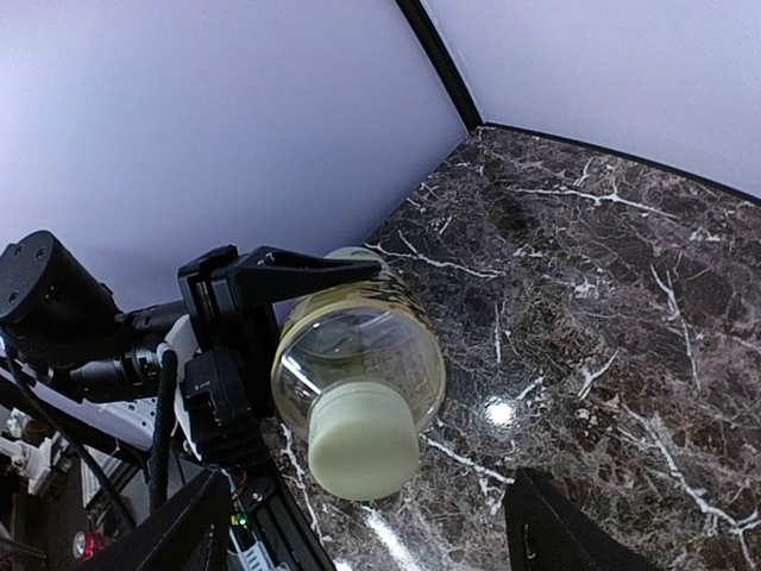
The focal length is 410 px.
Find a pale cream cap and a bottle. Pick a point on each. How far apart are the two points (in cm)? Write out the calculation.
Pale cream cap: pixel (363, 437), depth ≈ 9.9 cm
Bottle: pixel (369, 344), depth ≈ 14.3 cm
Gap in the image plane ≈ 1.8 cm
Depth gap = 14.3 − 9.9 = 4.4 cm
Straight-line distance = √(gap in the image plane² + depth gap²) = √(1.8² + 4.4²) = 4.8 cm
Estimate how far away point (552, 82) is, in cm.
56.9
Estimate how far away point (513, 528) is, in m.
0.09
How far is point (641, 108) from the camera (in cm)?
46.1
